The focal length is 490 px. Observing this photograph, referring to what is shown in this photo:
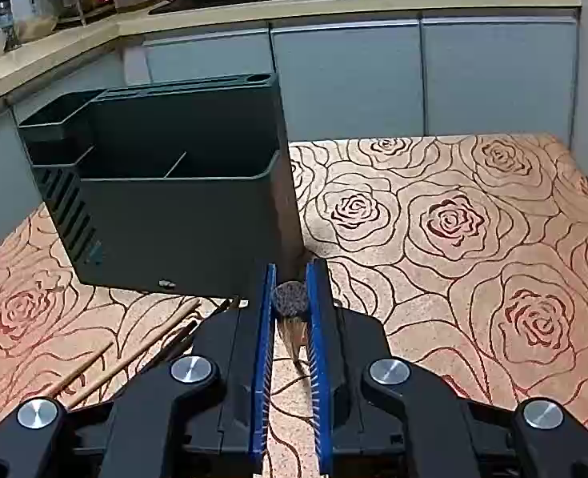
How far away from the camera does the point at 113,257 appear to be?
1.342ft

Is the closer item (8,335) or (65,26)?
(8,335)

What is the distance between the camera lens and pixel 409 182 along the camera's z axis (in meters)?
0.524

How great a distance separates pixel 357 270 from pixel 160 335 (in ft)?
0.559

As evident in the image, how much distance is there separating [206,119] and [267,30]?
0.870 meters

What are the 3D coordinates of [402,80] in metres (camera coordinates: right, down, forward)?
(0.263, -0.374, 1.119)

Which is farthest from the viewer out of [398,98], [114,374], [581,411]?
[398,98]

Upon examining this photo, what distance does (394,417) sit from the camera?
0.078 m

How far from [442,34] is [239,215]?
0.897m

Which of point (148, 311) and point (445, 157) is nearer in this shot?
point (148, 311)

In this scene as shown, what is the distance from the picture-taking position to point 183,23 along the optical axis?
116.0 centimetres

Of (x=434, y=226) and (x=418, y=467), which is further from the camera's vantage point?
(x=434, y=226)

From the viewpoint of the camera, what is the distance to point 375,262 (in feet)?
1.382

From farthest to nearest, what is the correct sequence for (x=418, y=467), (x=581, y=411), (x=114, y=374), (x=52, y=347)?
(x=52, y=347) > (x=114, y=374) > (x=581, y=411) > (x=418, y=467)

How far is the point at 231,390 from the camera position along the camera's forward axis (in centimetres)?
8.4

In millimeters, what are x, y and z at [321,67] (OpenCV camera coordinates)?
(67, -414, 1147)

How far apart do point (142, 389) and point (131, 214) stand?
1.035 ft

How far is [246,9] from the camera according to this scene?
1.100m

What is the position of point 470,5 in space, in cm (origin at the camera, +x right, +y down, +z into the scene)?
(40.4, -51.3, 96.8)

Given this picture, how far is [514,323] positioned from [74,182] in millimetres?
355

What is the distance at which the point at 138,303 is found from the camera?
1.351 feet

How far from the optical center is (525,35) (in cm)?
97.7

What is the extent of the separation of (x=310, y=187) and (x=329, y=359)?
1.497ft
